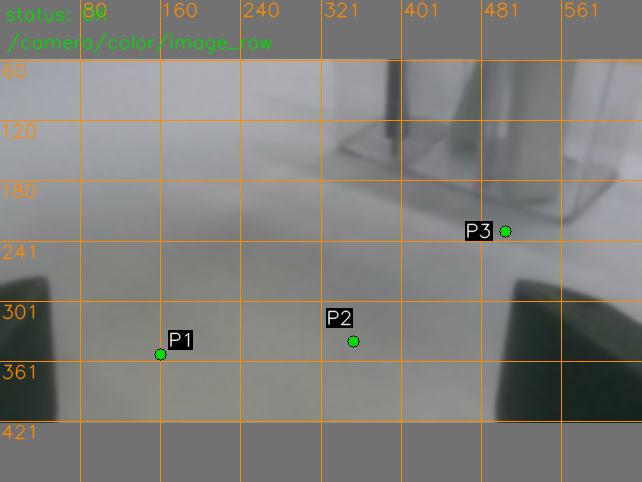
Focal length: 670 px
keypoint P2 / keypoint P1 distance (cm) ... 7.1
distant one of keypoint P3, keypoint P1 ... keypoint P3
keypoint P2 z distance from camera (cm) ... 24.5
